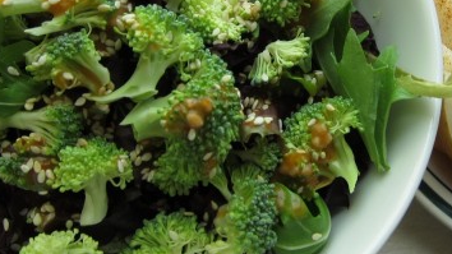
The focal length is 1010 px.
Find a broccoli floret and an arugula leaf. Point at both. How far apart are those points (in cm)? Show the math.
Broccoli floret: at (192, 127), depth ≈ 27.7 cm
Arugula leaf: at (370, 73), depth ≈ 30.5 cm
Difference in the image plane ≈ 5.3 cm
Depth difference = 30.5 - 27.7 = 2.8 cm
Straight-line distance = sqrt(difference in the image plane^2 + depth difference^2) = sqrt(5.3^2 + 2.8^2) = 6.0 cm
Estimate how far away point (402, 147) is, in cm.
30.7
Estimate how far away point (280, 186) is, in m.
0.297
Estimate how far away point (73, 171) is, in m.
0.277
